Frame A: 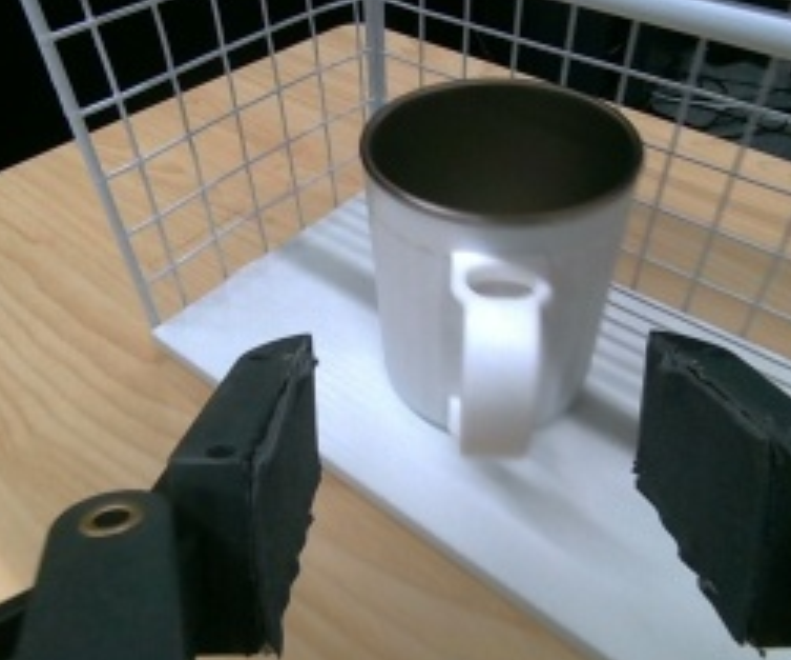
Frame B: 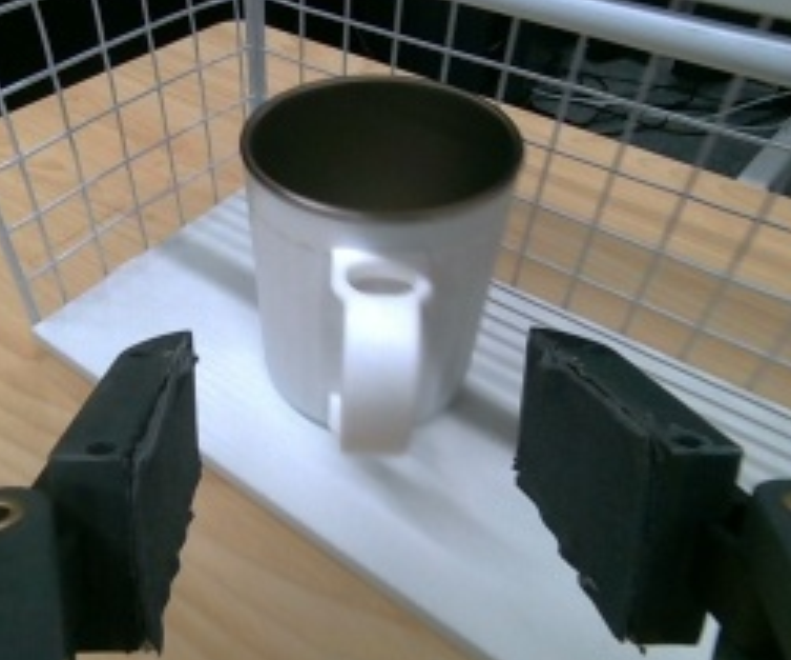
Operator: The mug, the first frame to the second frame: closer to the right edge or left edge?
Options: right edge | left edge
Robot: left edge
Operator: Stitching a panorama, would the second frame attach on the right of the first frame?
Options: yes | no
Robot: yes
